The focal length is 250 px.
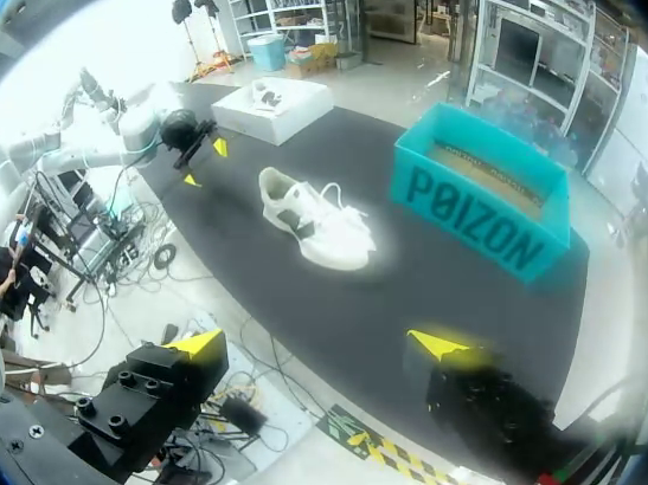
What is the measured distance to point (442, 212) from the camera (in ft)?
1.578

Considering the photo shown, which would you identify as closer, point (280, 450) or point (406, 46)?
point (280, 450)

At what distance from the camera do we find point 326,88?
756 millimetres

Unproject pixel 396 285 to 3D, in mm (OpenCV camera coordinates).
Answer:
(138, 83, 460)

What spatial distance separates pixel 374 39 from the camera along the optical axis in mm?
4141

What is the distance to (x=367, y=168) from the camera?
639mm

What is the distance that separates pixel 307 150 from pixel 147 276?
1.486 meters

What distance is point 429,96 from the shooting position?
2411 mm

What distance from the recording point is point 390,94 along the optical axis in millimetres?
2459

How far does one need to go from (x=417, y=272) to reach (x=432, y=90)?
307.0 centimetres

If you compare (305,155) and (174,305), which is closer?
(305,155)

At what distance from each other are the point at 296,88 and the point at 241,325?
1.145 meters

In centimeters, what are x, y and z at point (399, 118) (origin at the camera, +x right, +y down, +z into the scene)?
(74.4, -120.8, 215.0)

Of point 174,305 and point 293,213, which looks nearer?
point 293,213

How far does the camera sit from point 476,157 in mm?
597

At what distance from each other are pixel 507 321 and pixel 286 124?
0.788 metres

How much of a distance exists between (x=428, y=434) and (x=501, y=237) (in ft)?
1.280

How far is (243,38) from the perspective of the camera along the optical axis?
3534mm

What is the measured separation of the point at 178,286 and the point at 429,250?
4.798 ft

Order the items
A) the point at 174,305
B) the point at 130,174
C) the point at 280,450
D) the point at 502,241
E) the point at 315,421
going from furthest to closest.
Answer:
the point at 130,174
the point at 174,305
the point at 315,421
the point at 280,450
the point at 502,241

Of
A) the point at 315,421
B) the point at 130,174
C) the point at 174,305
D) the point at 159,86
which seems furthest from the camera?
the point at 130,174

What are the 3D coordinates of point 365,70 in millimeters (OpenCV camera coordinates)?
(608, -2477, 2941)

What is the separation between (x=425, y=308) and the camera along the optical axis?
0.429 metres
